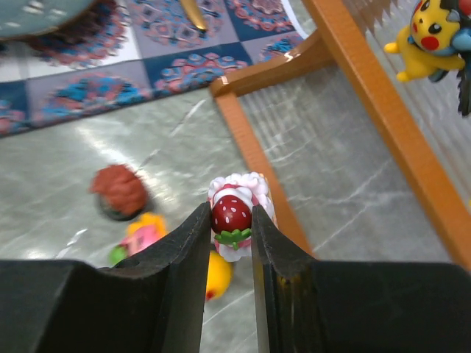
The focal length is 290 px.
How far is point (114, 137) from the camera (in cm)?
29.4
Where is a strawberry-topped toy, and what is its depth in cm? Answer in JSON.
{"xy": [234, 194], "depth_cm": 14.8}
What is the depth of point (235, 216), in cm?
13.7
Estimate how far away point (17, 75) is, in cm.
29.0
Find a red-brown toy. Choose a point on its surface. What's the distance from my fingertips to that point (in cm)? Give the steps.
Where the fingertips would meet: at (230, 211), depth ≈ 14.9 cm
Red-brown toy: at (123, 198), depth ≈ 23.1 cm
Ahead = object depth - fingertip depth = 23.1 - 14.9 = 8.2 cm
Right of the fingertips ≈ -8.9 cm
Down from the fingertips ≈ 0.0 cm
Total distance = √(ahead² + right² + down²) = √(8.2² + (-8.9)² + 0.0²) = 12.1 cm
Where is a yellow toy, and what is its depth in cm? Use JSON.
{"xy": [219, 268], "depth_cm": 22.7}
